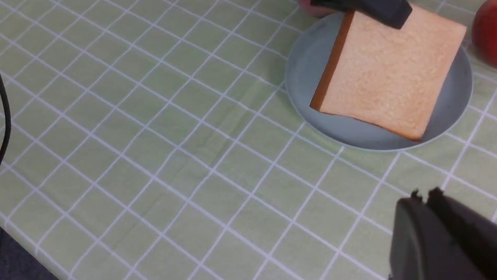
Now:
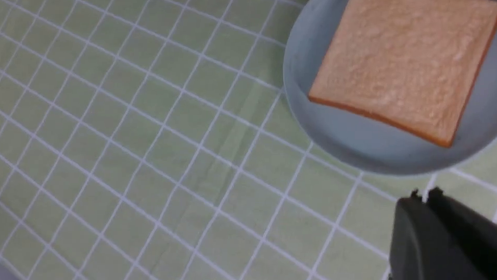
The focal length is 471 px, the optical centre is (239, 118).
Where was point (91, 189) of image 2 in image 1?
[90, 145]
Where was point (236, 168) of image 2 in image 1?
[233, 140]
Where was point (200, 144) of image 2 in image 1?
[201, 119]
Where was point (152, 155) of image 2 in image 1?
[155, 123]
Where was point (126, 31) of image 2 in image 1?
[144, 27]
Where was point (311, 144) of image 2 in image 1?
[300, 127]
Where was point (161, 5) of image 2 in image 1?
[179, 14]
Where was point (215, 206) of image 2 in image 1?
[210, 167]
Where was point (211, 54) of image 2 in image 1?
[220, 55]
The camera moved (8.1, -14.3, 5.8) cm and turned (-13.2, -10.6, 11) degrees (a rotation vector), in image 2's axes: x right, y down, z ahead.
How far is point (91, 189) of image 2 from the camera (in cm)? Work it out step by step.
Same point in image 1: (90, 145)
Lens distortion: small
With the camera's turn undone = (90, 145) rotated by (13.2, 10.6, -11) degrees = (178, 56)
Disparity in y = 56 - 189 = -133 px
Pixels from centre = 56 - 118 = -62 px
Depth = (focal length * move down - pixels from centre * move ahead) / disparity = (471 * (-14.3) - (-62) * 5.8) / (-133) = (-6735.3 - (-359.6)) / (-133) = -6375.7 / (-133) = 47.9 cm
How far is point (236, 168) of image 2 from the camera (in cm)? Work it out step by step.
Same point in image 1: (233, 140)
Lens distortion: small
With the camera's turn undone = (233, 140) rotated by (13.2, 10.6, -11) degrees = (315, 23)
Disparity in y = 23 - 168 = -145 px
Pixels from centre = 23 - 118 = -95 px
Depth = (focal length * move down - pixels from centre * move ahead) / disparity = (471 * (-14.3) - (-95) * 5.8) / (-145) = (-6735.3 - (-551)) / (-145) = -6184.3 / (-145) = 42.7 cm
